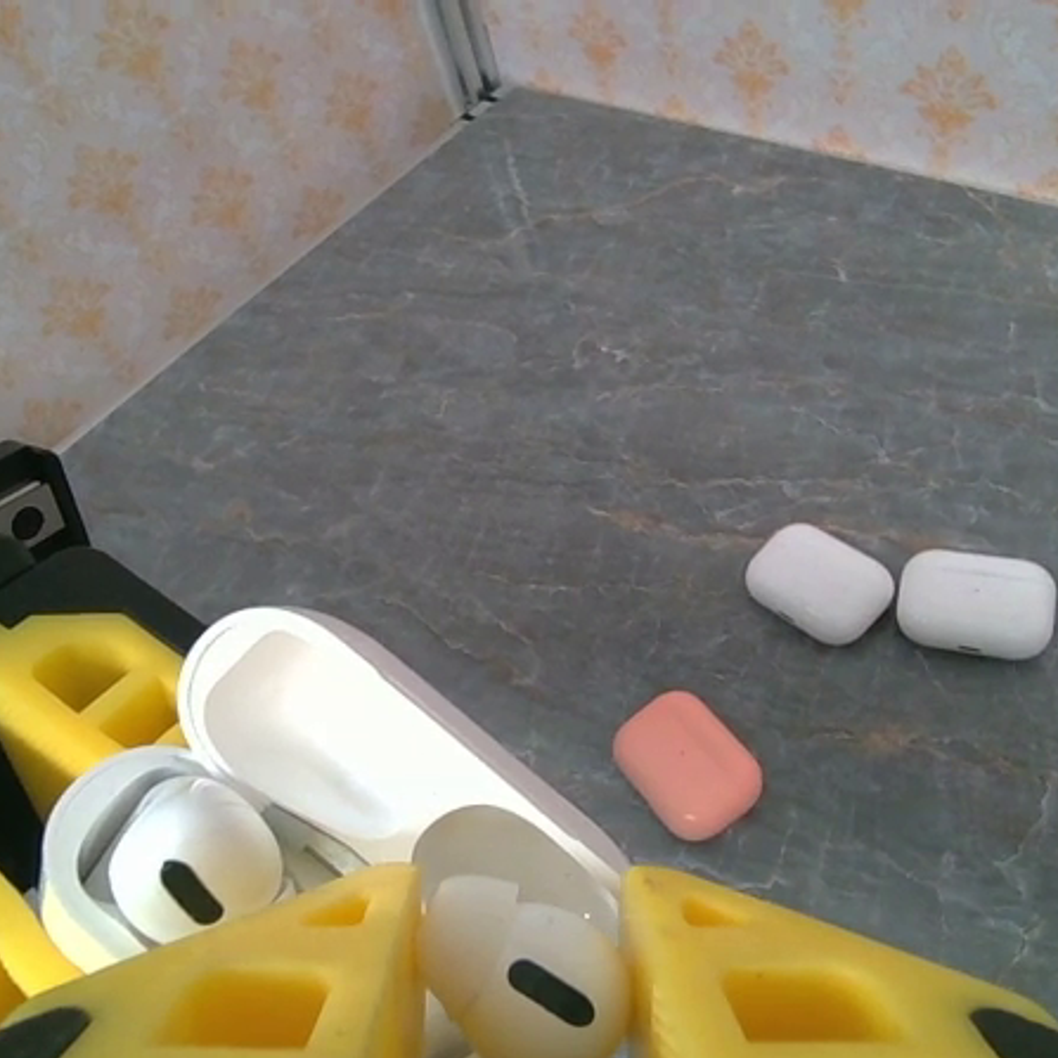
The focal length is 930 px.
how wide the pink case at (687, 763) is (cm)? Digits only.
Answer: 5.8
How far is the small white rounded case at (966, 602) from the white earbud at (197, 862) (cm)? Digits only.
Answer: 36.1
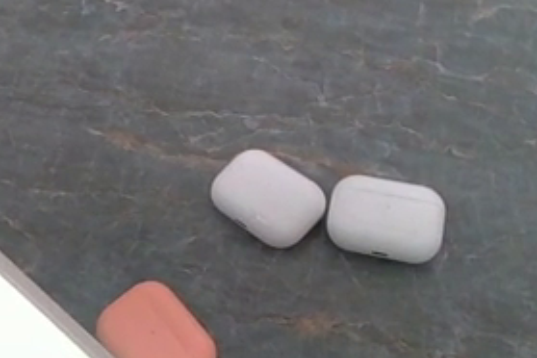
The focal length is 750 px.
how wide the small white rounded case at (382, 218) is (cm)? Digits only.
Answer: 4.1
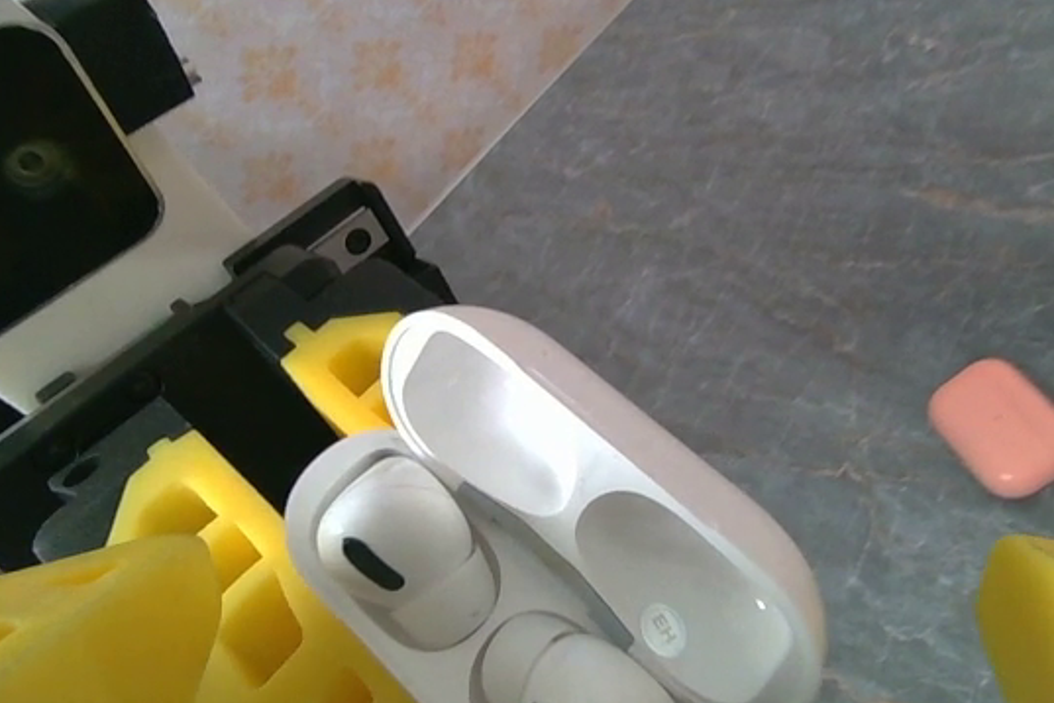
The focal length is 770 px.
how wide the seated earbud at (397, 544) is (cm)? Digits only.
Answer: 1.4
